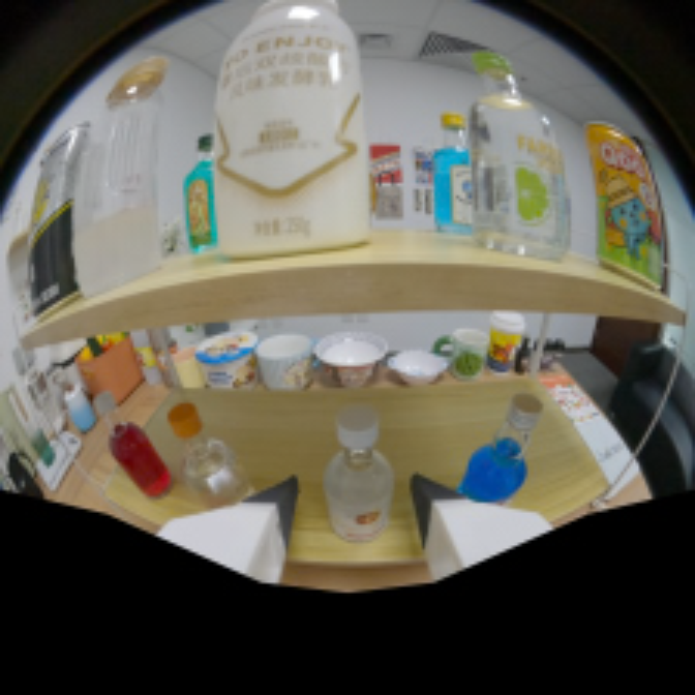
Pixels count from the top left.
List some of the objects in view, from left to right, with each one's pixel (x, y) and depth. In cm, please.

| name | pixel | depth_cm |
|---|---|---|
| red liquid bottle | [131, 445] | 14.0 |
| blue liquid bottle | [200, 200] | 15.2 |
| clear bottle with orange cap | [212, 473] | 12.7 |
| white cup | [286, 361] | 51.1 |
| white patterned bowl | [352, 358] | 56.5 |
| clear bottle with white cap | [358, 485] | 11.9 |
| white patterned bowl | [417, 367] | 58.8 |
| blue liquid bottle | [451, 162] | 13.6 |
| blue liquid bottle | [494, 473] | 12.2 |
| white yogurt bottle | [507, 327] | 51.6 |

